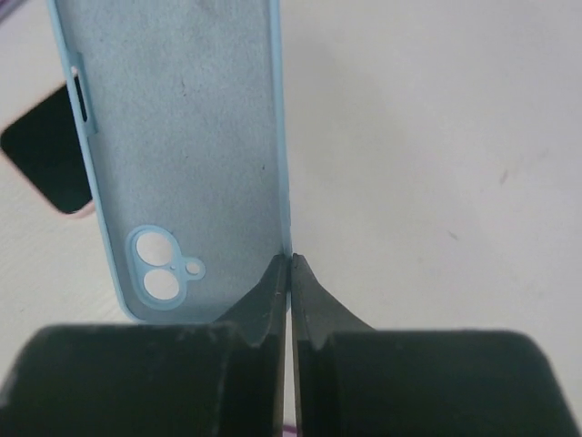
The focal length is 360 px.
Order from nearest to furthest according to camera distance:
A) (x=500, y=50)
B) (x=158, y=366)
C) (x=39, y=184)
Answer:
(x=158, y=366), (x=39, y=184), (x=500, y=50)

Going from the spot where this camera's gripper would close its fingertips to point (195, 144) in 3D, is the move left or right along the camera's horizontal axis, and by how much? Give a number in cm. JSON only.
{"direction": "left", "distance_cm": 3.8}

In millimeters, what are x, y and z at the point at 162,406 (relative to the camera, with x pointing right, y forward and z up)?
(-11, 30, -16)

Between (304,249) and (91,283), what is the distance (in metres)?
0.150

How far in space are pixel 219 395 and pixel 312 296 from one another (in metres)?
0.067

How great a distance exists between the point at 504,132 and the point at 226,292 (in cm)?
27.3

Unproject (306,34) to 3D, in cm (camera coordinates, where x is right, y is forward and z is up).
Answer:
(1.1, 27.0, 14.5)

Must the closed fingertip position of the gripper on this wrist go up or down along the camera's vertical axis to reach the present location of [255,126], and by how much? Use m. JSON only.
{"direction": "up", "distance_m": 0.057}

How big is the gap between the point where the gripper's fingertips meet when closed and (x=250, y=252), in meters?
0.020

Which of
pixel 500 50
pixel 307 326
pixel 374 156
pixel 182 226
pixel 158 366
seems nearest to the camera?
pixel 158 366

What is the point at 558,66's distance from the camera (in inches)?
12.25

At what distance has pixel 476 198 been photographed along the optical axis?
29.3 cm

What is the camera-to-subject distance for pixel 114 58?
13.0 centimetres

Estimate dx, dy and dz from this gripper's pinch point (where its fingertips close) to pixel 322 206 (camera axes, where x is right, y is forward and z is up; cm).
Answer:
(2.4, 12.1, 3.1)

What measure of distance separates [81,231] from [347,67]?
229mm

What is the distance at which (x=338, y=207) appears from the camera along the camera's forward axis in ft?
0.893

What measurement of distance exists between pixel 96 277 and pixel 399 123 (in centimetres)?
25.2

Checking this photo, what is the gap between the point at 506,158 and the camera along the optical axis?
299 mm

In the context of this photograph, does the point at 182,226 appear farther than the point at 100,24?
Yes

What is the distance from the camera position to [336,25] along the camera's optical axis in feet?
0.900

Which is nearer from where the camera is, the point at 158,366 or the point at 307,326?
the point at 158,366

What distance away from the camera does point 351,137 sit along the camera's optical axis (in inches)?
10.82

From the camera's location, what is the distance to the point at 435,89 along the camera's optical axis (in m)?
0.289

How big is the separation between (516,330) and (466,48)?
0.241m

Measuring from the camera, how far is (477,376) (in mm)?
32

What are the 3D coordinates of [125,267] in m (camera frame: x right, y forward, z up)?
(-0.077, 0.163, -0.020)
